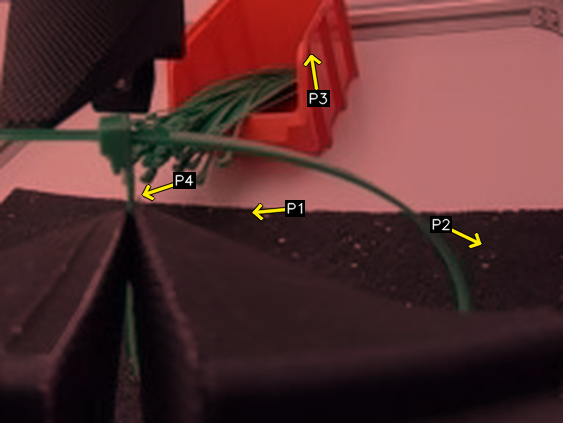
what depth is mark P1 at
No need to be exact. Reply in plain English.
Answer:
Its depth is about 55 centimeters.
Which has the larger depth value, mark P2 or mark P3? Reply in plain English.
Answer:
I'd go with mark P3.
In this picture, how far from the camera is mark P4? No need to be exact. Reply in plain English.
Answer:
62 centimeters, roughly.
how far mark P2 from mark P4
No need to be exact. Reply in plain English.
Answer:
Close to 33 centimeters.
